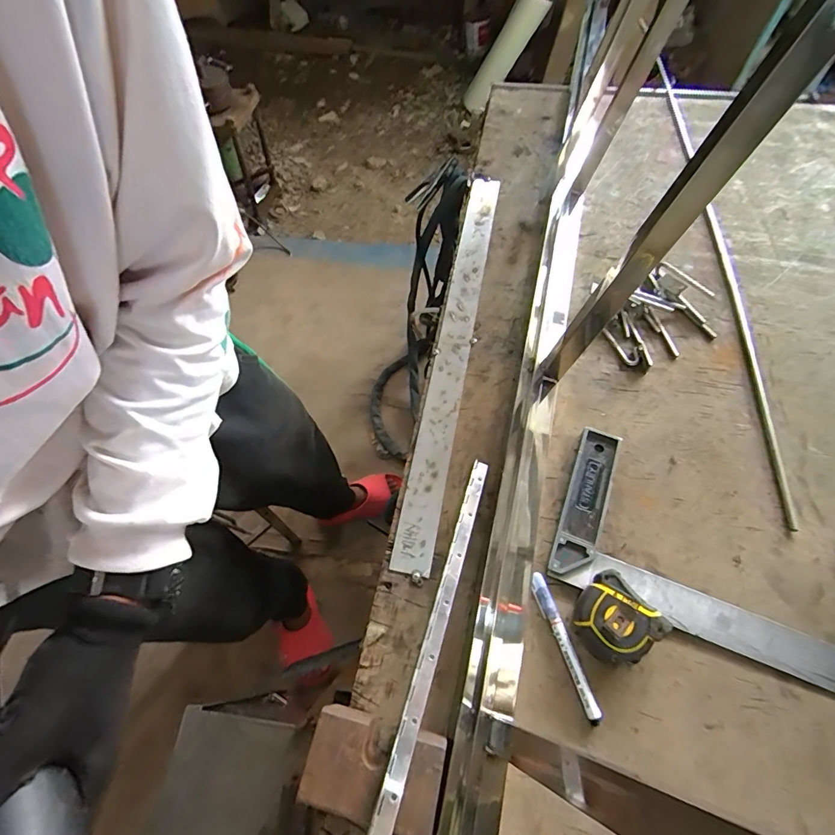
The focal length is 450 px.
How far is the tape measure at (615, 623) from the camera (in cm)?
43.9
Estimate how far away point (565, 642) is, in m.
0.436
